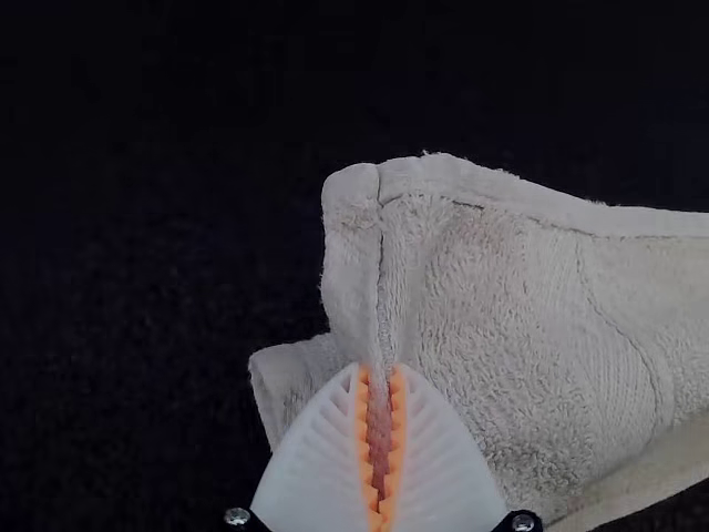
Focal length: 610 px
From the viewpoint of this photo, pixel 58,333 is one hundred eighty-six millimetres away.
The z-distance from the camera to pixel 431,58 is two hundred sixty-eight millimetres.
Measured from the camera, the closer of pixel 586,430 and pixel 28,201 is pixel 586,430.
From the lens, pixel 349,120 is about two hundred forty-four millimetres away.
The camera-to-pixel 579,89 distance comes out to two hundred seventy-eight millimetres.
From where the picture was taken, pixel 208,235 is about two hundred twelve millimetres away.
